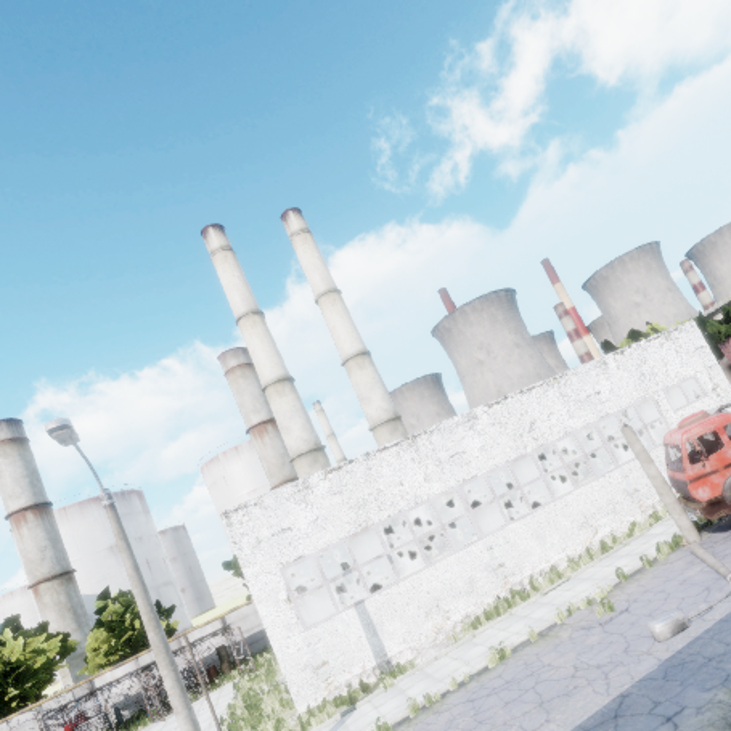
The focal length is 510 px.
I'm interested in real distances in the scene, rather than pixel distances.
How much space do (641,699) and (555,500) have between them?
13376 mm

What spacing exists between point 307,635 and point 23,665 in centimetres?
3075

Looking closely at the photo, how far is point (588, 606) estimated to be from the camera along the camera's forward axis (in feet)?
49.6

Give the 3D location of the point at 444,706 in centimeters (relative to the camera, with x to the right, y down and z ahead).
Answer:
(214, 932, 1293)

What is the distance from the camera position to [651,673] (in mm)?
9675

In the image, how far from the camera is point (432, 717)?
495 inches

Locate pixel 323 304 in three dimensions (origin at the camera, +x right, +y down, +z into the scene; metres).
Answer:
(-3.40, -4.91, 45.53)

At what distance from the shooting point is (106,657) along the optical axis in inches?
1392

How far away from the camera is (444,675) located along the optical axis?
15.1 m

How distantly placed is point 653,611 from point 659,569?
3383 millimetres

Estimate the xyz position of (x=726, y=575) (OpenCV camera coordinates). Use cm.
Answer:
(935, 546, 1197)

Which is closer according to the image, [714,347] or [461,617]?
[461,617]

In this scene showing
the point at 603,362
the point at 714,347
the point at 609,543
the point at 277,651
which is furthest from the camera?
the point at 714,347

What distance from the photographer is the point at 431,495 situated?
20.9m

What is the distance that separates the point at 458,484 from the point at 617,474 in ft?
26.8

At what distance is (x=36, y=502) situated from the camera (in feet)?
259

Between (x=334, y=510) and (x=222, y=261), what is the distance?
3038cm

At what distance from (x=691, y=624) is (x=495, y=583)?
984cm

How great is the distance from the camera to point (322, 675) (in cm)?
1765

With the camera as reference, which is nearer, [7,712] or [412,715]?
[412,715]

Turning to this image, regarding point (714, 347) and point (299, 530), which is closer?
point (299, 530)

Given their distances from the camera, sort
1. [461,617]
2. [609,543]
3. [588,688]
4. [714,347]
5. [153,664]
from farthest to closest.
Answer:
[153,664] → [714,347] → [609,543] → [461,617] → [588,688]

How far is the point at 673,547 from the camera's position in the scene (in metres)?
16.5
